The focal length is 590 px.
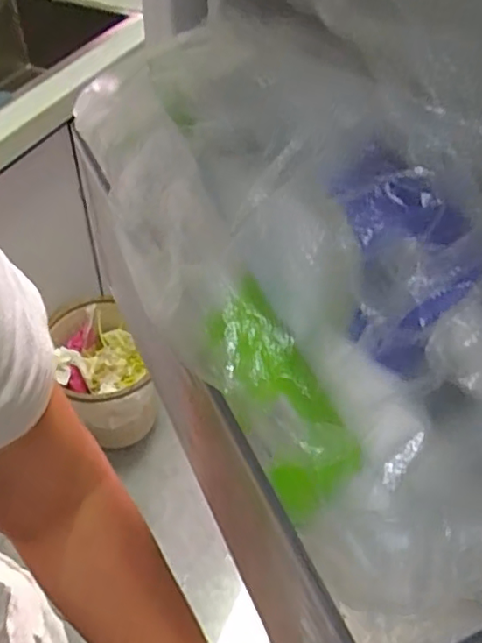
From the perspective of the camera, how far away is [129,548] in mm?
372

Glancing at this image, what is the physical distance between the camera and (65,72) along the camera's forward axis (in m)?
1.443

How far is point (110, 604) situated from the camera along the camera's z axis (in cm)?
36.8

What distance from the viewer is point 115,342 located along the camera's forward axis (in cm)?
144.3

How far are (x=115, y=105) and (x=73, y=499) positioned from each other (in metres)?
0.244

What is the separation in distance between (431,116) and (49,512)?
0.321m

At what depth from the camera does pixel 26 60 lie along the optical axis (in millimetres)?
1474

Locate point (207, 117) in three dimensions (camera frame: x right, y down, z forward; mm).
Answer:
(-10, -60, 173)

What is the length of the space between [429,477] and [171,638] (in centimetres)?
28.6

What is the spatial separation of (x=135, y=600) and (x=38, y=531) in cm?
7.6

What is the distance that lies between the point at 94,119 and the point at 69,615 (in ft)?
0.998

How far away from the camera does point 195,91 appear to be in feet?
0.580

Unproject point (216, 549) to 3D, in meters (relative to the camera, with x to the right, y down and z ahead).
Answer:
(-0.058, 0.525, 1.356)

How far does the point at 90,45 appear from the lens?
139.7 cm

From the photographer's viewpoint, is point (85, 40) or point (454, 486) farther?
point (85, 40)

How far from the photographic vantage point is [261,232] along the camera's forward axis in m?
0.154

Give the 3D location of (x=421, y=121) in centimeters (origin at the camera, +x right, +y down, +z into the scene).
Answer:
(3.9, -4.3, 12.9)

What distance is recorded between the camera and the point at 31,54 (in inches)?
57.76

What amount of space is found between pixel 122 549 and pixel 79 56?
4.396ft
